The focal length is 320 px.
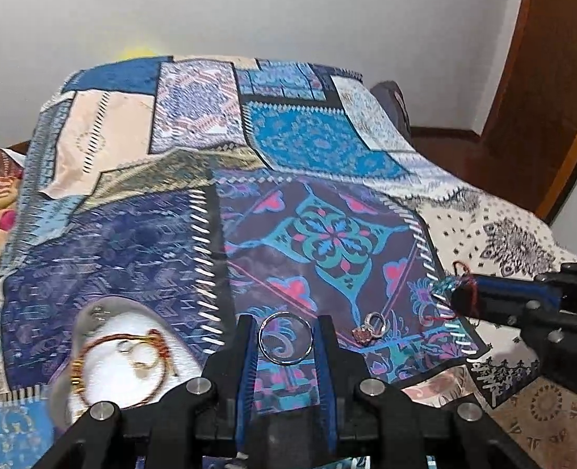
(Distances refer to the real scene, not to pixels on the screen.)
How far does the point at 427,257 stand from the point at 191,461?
0.285 metres

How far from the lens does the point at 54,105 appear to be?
462 millimetres

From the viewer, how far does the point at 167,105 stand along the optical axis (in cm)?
56.6

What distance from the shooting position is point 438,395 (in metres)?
0.193

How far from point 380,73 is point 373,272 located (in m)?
1.596

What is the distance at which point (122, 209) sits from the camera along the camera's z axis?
267 millimetres

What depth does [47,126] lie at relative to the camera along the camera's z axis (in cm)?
43.4

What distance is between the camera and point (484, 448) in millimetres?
50

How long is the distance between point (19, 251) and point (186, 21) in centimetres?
123.5

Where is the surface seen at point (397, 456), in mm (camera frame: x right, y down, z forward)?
(23, 46, 52)

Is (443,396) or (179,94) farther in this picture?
(179,94)

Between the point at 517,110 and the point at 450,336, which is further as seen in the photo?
the point at 517,110

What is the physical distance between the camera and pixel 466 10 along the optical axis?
4.261 ft

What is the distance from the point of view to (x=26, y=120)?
1056 mm

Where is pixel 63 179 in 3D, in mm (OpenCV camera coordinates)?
(-322, -82, 373)

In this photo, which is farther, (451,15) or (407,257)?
(451,15)

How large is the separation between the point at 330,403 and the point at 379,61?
5.729 feet

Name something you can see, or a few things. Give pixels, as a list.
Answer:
- thin metal ring (285, 340)
